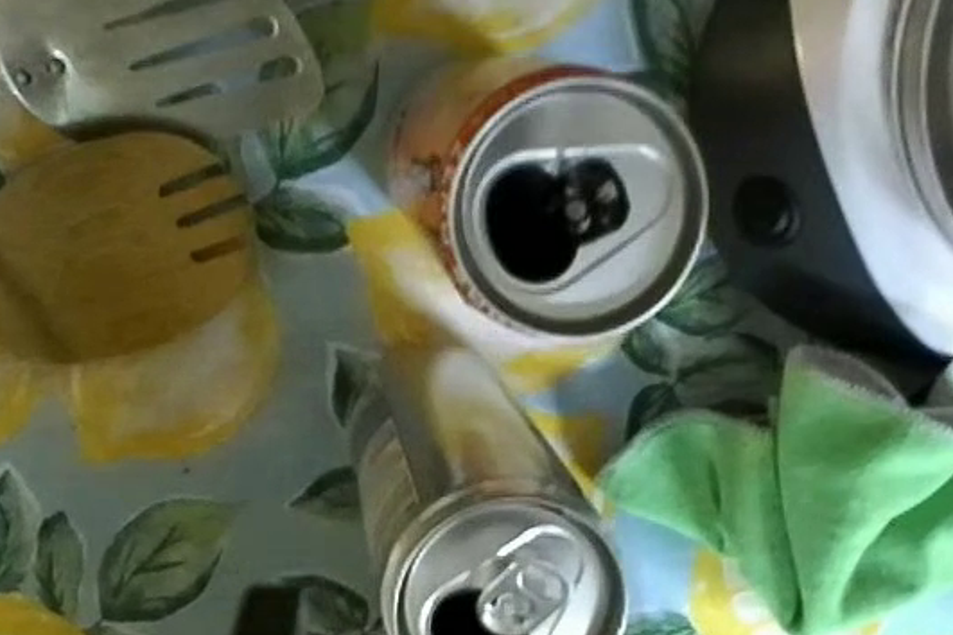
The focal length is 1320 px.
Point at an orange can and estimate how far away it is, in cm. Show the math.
Pixel: (555, 198)
Edges: (525, 332), (567, 65)
Apparent size = √((567 - 525)² + (332 - 65)²) = 270 px
Actual size ≈ 5.4 cm
Distance from the camera = focal length · actual size / apparent size = 1320 · 5.4 / 270 = 26.4 cm
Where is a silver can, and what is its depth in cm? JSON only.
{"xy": [501, 594], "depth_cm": 29.1}
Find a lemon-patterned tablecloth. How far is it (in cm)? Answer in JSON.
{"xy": [232, 513], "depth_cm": 44.3}
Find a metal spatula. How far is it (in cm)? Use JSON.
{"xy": [88, 13], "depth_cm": 37.3}
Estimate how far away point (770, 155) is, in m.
0.39
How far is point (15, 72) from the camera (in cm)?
38.7
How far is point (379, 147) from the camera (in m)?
0.41
